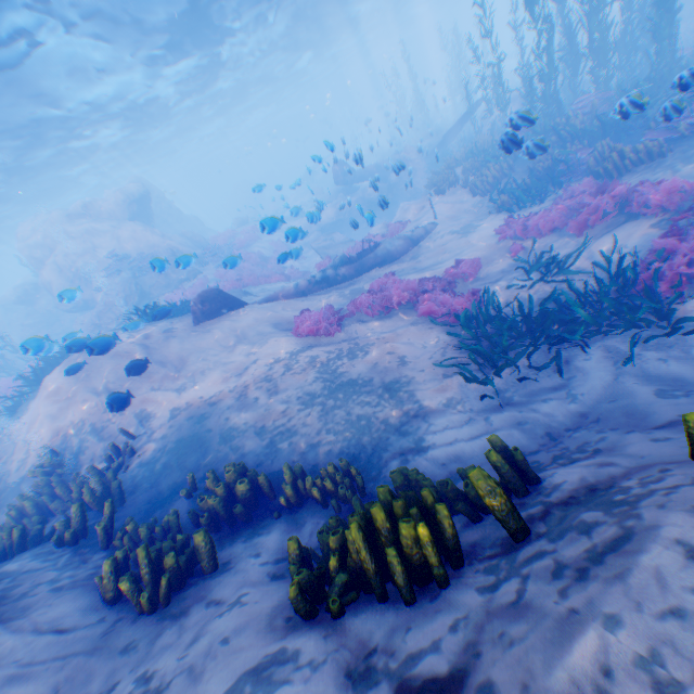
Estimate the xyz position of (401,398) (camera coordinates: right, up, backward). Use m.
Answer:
(1.11, -1.04, -7.02)

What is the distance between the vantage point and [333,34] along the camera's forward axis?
34781mm

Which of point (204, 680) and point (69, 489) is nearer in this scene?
point (204, 680)

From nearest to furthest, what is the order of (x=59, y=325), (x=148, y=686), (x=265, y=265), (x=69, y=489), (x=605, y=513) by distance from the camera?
(x=605, y=513)
(x=148, y=686)
(x=69, y=489)
(x=265, y=265)
(x=59, y=325)

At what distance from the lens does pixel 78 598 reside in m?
4.19

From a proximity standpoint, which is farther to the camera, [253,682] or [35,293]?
[35,293]

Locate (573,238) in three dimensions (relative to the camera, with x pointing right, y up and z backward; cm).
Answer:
(588, 284, -903)

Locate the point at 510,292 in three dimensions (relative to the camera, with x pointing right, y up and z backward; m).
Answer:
(4.08, 1.37, -8.68)

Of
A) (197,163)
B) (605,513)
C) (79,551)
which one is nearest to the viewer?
(605,513)

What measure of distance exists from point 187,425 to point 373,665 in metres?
7.10

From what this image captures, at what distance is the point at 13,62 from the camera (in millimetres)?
14016

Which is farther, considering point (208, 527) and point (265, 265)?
point (265, 265)

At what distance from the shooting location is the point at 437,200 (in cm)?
1684

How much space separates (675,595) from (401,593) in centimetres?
178

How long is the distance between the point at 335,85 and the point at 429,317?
81110 mm

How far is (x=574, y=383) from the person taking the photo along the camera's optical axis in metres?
5.87

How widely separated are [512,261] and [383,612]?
31.0 feet

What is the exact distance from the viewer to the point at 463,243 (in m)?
12.4

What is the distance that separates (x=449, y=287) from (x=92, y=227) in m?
25.5

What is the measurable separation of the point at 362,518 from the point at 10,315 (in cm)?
3889

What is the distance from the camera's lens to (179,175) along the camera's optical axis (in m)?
72.5

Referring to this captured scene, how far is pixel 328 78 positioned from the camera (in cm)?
5806

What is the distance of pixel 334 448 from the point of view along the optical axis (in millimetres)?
6434
